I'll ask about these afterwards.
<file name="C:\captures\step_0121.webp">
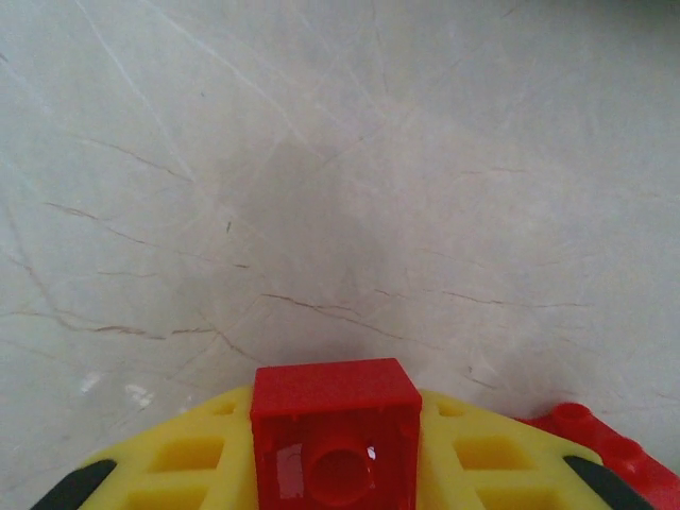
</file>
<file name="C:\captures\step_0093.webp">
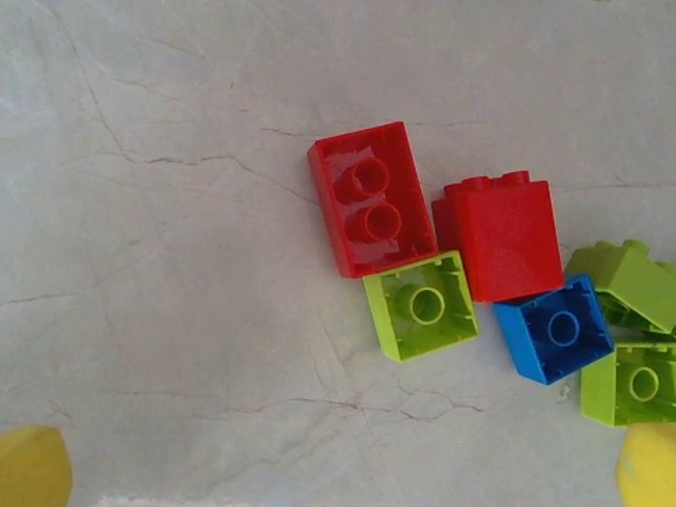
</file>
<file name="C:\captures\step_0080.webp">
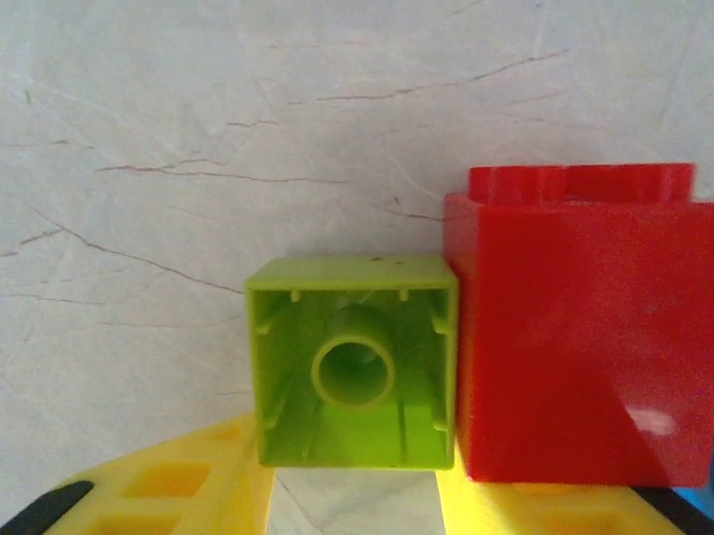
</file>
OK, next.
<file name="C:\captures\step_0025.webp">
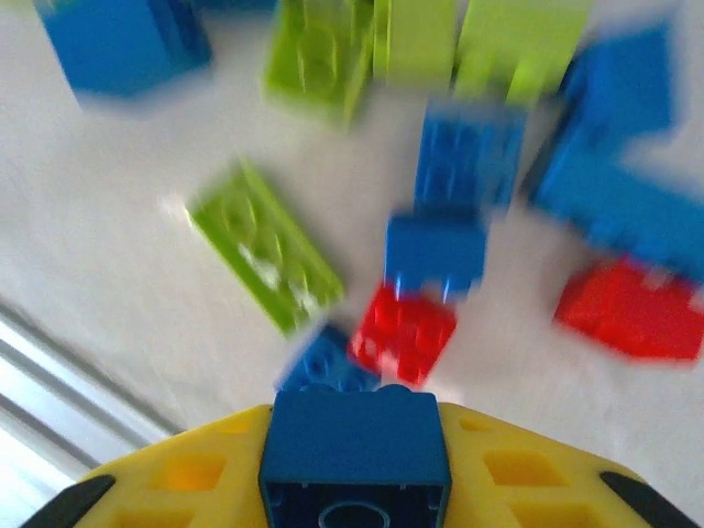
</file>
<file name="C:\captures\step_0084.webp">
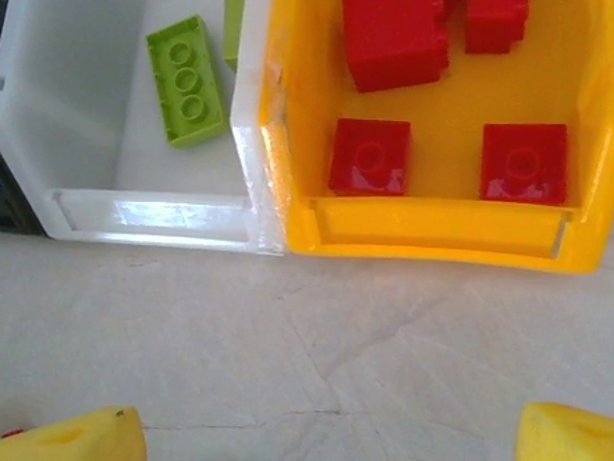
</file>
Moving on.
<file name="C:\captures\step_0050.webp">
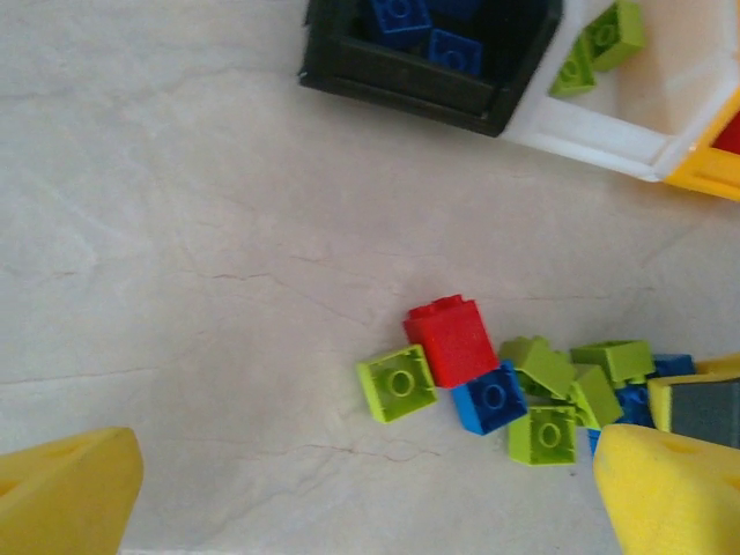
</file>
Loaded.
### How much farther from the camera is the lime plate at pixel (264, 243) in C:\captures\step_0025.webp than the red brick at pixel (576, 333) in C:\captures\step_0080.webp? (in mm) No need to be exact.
115 mm.

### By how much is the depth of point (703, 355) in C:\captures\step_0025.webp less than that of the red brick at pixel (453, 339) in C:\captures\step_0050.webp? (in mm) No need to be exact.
75 mm.

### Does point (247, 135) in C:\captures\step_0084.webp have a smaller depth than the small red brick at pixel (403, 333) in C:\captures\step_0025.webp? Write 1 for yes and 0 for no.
0

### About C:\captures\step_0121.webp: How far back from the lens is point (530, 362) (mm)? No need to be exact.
115 mm.

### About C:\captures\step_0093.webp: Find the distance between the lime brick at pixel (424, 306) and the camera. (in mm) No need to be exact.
197 mm.

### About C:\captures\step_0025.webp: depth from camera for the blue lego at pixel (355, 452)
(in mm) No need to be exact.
69 mm.

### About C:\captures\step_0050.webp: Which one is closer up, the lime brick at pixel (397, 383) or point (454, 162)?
The lime brick at pixel (397, 383).

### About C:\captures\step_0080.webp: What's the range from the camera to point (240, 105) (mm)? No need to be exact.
81 mm.

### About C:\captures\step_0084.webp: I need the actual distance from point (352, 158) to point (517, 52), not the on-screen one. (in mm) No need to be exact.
92 mm.

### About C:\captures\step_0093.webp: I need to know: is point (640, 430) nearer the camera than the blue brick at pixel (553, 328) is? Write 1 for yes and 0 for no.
1

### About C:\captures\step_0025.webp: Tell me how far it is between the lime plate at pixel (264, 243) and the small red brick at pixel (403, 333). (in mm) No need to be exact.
63 mm.

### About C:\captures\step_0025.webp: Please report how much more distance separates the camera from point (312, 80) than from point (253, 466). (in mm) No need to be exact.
75 mm.

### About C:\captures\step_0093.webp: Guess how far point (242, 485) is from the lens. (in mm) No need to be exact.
197 mm.

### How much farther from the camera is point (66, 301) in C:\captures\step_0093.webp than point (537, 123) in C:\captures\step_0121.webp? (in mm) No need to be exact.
80 mm.

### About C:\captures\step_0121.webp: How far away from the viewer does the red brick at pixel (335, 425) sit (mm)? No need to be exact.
72 mm.

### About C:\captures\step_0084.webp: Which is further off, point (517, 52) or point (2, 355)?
Point (2, 355).

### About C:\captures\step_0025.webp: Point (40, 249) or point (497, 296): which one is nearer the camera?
Point (497, 296).

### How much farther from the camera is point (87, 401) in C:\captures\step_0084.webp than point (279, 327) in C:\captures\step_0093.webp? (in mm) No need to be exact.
78 mm.

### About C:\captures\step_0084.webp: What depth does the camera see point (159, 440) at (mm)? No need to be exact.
264 mm.

